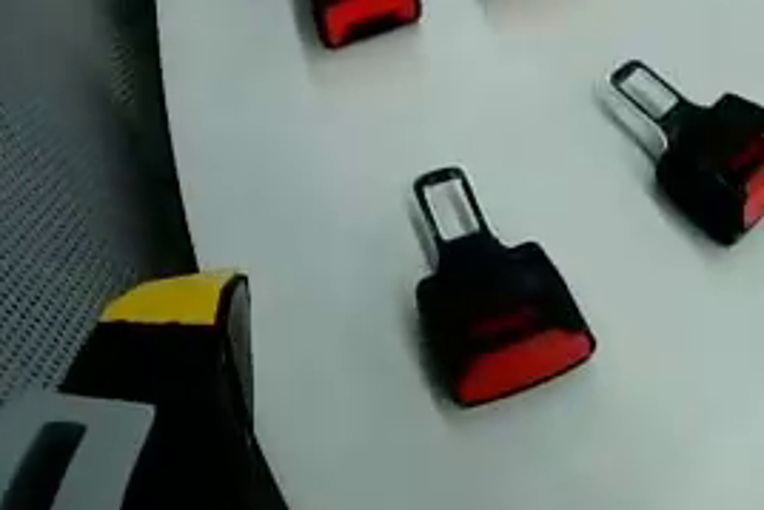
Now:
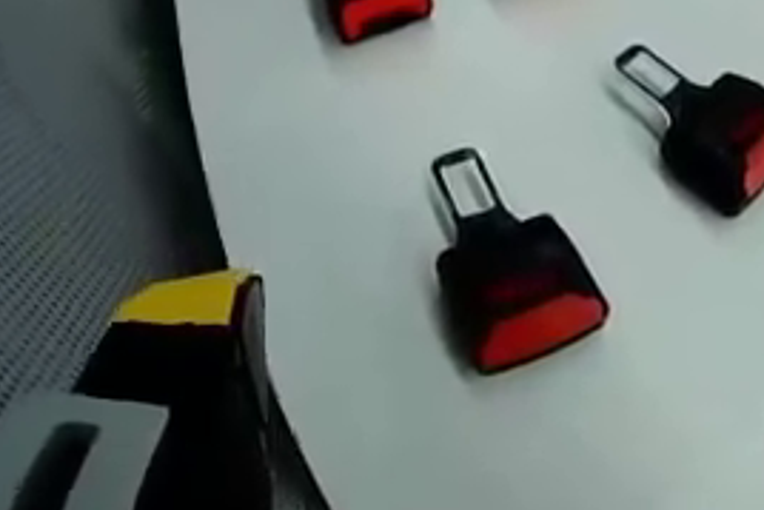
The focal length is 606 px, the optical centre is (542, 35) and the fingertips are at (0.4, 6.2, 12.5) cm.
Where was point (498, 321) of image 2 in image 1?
[479, 355]
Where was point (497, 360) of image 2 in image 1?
[478, 393]
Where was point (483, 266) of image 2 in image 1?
[465, 296]
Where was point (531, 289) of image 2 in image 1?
[515, 322]
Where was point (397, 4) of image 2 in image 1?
[384, 8]
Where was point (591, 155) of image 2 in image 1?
[582, 177]
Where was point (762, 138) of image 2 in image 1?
[763, 165]
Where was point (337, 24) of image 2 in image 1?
[321, 27]
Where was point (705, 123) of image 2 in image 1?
[704, 148]
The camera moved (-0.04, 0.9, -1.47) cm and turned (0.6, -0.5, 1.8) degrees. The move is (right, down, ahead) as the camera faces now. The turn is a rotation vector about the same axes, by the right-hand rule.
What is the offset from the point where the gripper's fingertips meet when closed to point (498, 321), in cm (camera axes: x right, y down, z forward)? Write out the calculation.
Same point in image 1: (479, 355)
Lens distortion: too large to triangulate
Depth by eye ≈ 19.4 cm
Right of the camera ≈ -1.5 cm
Down from the camera ≈ 10.0 cm
Offset = (right, down, depth) - fingertips = (-1.5, 10.0, 19.4) - (0.4, 6.2, 12.5) = (-1.9, 3.8, 6.9) cm
Between the fingers? no
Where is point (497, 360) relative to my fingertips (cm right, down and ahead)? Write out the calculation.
Same point in image 1: (478, 393)
Lens distortion: too large to triangulate
Depth by eye ≈ 19.5 cm
Right of the camera ≈ -1.6 cm
Down from the camera ≈ 11.7 cm
Offset = (right, down, depth) - fingertips = (-1.6, 11.7, 19.5) - (0.4, 6.2, 12.5) = (-2.0, 5.5, 7.0) cm
Between the fingers? no
